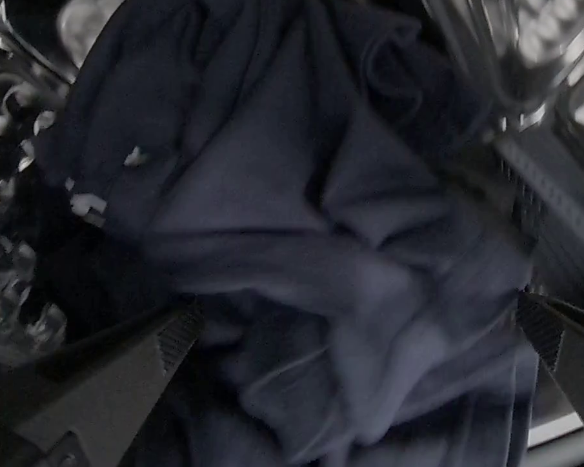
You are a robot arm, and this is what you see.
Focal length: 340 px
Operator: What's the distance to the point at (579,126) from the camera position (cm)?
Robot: I'd estimate 20.3 centimetres.
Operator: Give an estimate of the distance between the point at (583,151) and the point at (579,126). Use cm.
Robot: About 2.5 centimetres apart.
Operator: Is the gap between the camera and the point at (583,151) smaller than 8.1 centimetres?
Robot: No
